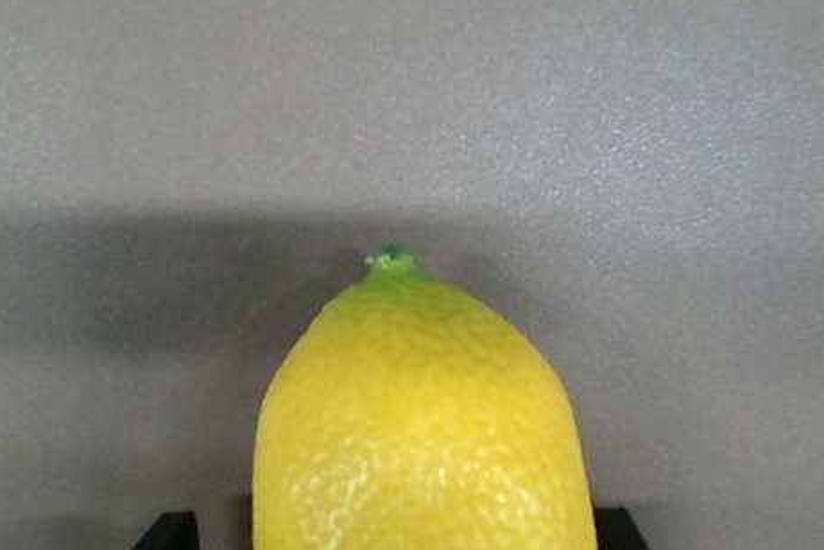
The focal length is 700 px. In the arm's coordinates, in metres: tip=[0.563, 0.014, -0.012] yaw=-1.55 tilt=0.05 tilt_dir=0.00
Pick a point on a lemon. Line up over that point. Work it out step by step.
Lemon: at (425, 518)
Where the gripper would land: (397, 522)
Offset right in the picture ≈ 0.008 m
Offset up in the picture ≈ 0.029 m
Picture right, in the arm's axes = (cos(yaw), sin(yaw)) = (cos(-1.55), sin(-1.55)) = (0.021, -1.000)
Picture up, in the arm's axes = (-sin(yaw), cos(yaw)) = (1.000, 0.021)
Move = offset right × picture right + offset up × picture up = 0.008 × (0.021, -1.000) + 0.029 × (1.000, 0.021) = (0.029, -0.007) m
Goal = tip + move = (0.563, 0.014) + (0.029, -0.007) = (0.592, 0.007) m
Distance to move = √(0.029² + (-0.007)²) = 0.030 m
Lined up already (within 0.02 m)? 0.030 ≥ 0.02, so no
